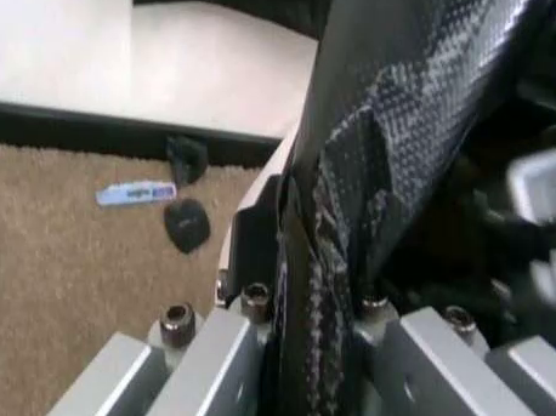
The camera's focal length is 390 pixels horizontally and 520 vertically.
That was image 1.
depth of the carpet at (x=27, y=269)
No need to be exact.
approximately 43 cm
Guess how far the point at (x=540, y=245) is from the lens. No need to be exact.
approximately 15 cm
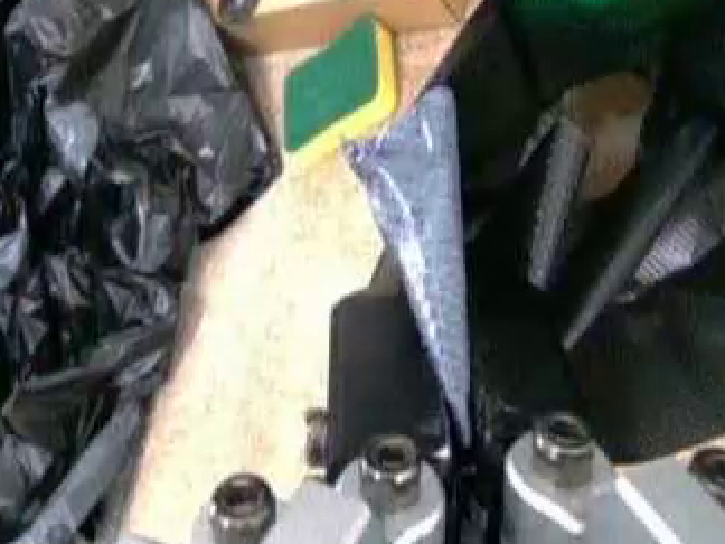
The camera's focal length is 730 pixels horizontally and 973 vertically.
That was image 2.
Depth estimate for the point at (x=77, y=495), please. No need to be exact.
approximately 68 cm
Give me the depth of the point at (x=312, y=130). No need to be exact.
approximately 66 cm
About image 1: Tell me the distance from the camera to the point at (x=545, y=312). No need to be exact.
approximately 15 cm
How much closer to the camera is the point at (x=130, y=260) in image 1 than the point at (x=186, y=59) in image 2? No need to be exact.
24 cm
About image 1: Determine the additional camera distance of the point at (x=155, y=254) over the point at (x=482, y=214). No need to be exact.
approximately 35 cm
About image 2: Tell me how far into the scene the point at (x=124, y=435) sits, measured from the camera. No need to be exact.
approximately 71 cm
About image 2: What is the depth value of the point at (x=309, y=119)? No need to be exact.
approximately 66 cm
